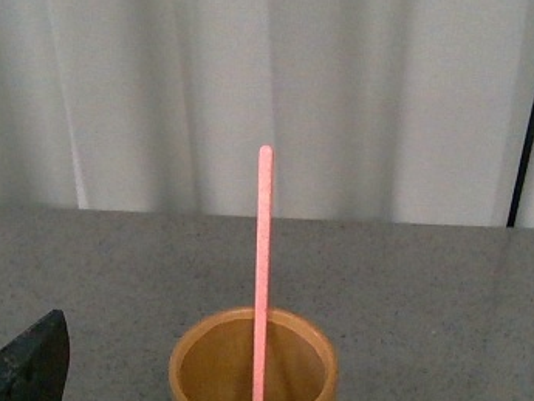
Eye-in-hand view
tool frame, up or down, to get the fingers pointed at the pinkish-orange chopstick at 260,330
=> down
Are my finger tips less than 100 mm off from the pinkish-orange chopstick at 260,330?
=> no
